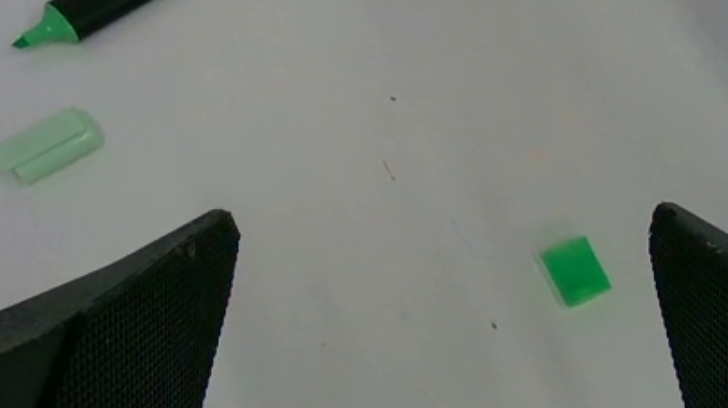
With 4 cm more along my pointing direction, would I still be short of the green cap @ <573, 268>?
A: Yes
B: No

A

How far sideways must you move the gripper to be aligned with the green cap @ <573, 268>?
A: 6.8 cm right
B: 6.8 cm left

A

